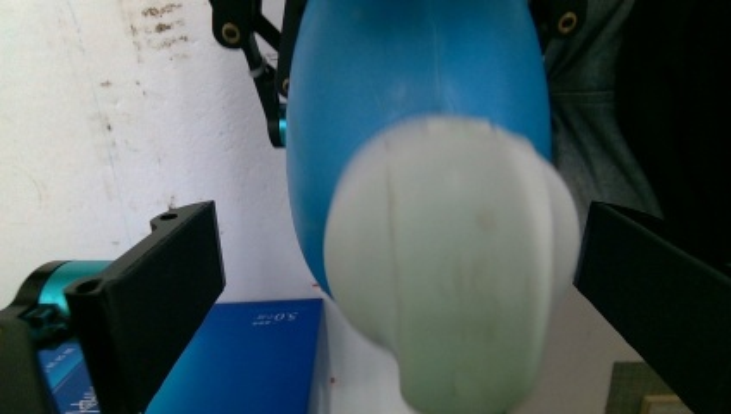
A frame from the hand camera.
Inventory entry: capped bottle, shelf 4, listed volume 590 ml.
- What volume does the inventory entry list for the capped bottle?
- 590 ml
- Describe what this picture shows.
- A capped bottle is seen close up between dark gripper parts, with a flat-sided printed item on a marked pale surface below.
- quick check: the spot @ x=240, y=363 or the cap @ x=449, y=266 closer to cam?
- The cap is in front.
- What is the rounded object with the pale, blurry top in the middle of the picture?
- It is a bottle with a cap on it.
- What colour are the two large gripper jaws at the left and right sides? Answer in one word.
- Black
